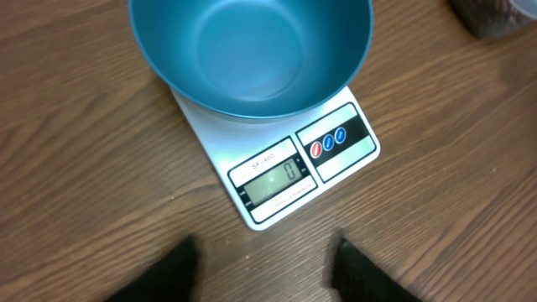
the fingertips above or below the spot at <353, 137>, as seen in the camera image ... below
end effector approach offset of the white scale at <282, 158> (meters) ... 0.151
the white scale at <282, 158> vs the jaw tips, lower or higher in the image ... higher
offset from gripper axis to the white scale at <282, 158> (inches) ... right 0.5, then down 1.7
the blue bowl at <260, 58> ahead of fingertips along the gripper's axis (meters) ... 0.185
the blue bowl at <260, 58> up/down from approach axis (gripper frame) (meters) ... up 0.040
